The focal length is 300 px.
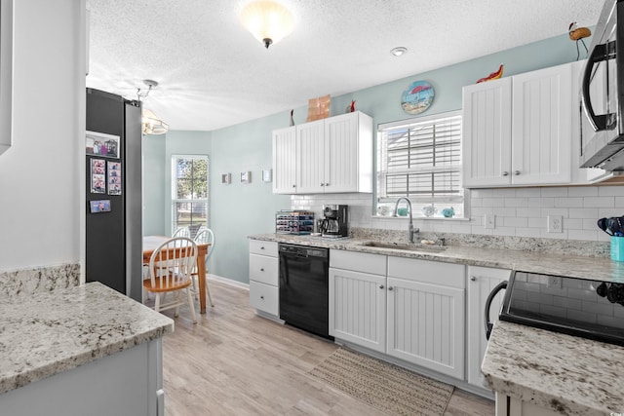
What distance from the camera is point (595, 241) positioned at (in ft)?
6.78

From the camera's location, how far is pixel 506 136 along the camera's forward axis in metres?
2.12

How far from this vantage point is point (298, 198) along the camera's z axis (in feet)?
12.7

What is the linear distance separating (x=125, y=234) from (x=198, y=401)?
119 cm

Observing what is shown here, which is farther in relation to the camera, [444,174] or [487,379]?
[444,174]

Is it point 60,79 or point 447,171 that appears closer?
point 60,79

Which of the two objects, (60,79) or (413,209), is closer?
(60,79)

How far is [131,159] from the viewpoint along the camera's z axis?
1.78 metres

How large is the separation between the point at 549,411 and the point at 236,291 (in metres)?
4.23

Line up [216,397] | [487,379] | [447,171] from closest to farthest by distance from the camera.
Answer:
[487,379] < [216,397] < [447,171]

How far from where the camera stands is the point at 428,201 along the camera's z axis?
289 centimetres

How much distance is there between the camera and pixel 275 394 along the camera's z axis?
2.03 m

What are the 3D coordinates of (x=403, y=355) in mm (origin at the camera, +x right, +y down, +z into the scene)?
(696, 1124, 2285)

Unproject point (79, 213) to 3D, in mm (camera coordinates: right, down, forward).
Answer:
(-1018, 26, 1310)

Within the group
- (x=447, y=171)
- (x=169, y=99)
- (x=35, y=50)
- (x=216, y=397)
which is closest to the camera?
(x=35, y=50)

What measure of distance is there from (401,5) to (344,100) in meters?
1.55

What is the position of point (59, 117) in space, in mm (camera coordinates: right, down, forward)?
(-1061, -382, 1260)

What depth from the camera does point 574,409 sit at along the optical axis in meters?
0.52

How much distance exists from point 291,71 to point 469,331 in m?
2.62

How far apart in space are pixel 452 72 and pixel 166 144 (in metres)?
4.50

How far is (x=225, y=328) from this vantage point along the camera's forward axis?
3.08 meters

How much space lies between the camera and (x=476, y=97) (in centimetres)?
224

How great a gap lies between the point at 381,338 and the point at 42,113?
249 cm
